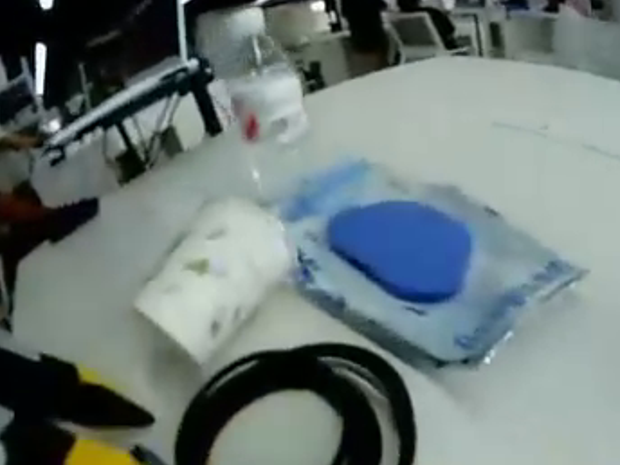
**Question:** Which one is farther, camera-wise: pixel (255, 330) or pixel (65, 199)?
**Answer:** pixel (65, 199)

**Question:** Which one is farther, camera-wise: pixel (397, 63) or pixel (386, 330)?
**Answer:** pixel (397, 63)

**Question:** Which one is farther, camera-wise: pixel (71, 193) or pixel (581, 289)?
**Answer:** pixel (71, 193)

**Question:** At what distance from the camera does pixel (246, 166) appear? Use centimeters.
**Answer:** 47.2

**Question:** If I drew a straight line from pixel (581, 289) to pixel (397, 63), how long would it be? Use centimeters.
**Answer:** 332.6

